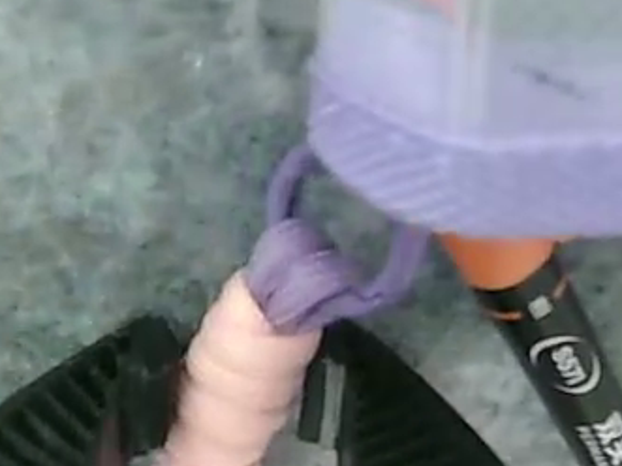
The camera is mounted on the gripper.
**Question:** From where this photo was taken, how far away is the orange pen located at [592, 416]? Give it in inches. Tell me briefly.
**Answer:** In this image, the depth of the orange pen located at [592, 416] is roughly 4.7 in.

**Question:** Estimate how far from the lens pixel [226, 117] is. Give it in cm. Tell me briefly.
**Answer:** Seen from the camera, pixel [226, 117] lies at a depth of 10.3 cm.

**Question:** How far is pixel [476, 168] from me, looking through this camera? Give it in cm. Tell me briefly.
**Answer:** From the lens, pixel [476, 168] is about 7.0 cm away.

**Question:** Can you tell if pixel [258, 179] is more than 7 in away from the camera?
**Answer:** no

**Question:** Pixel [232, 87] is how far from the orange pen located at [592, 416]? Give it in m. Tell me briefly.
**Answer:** The real-world distance between the orange pen located at [592, 416] and pixel [232, 87] is approximately 0.065 m.

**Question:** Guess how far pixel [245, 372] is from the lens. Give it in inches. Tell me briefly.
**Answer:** The depth of pixel [245, 372] is 4.0 in.

